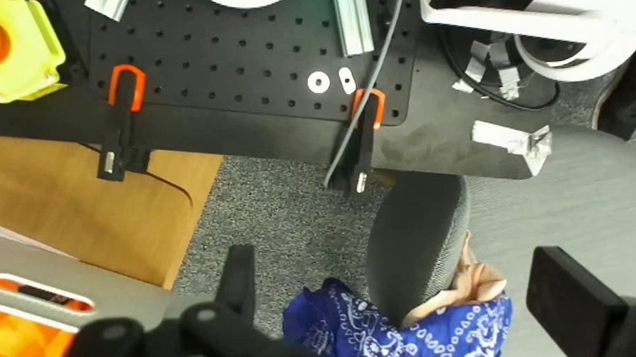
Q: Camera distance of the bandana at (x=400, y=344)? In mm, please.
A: About 504 mm.
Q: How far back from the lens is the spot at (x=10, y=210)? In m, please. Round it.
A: It's about 0.59 m away.
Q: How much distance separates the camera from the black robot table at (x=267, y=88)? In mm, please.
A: The depth is 495 mm.
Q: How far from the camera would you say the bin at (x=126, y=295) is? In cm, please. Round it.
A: I'd say 56 cm.
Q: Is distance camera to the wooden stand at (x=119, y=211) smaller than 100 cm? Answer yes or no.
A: Yes.
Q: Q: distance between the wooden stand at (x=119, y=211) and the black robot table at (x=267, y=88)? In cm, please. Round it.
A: 25 cm or so.
